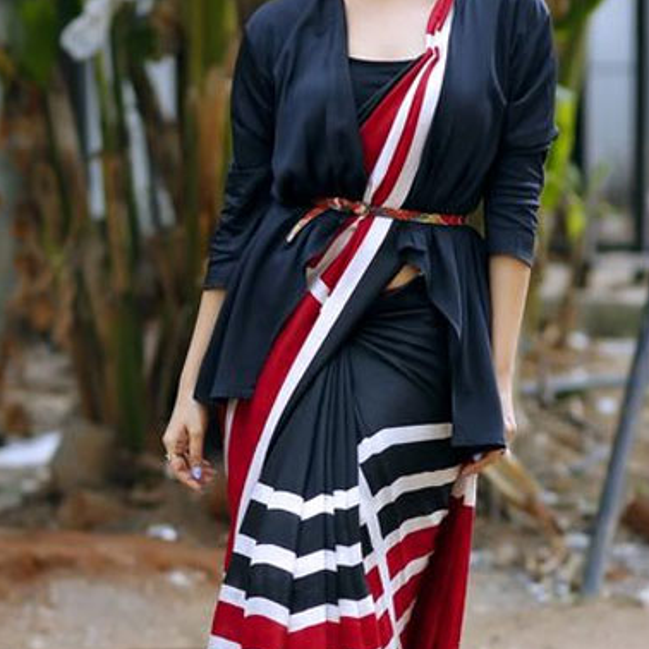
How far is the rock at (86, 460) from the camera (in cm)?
677.0
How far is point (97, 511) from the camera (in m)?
6.559
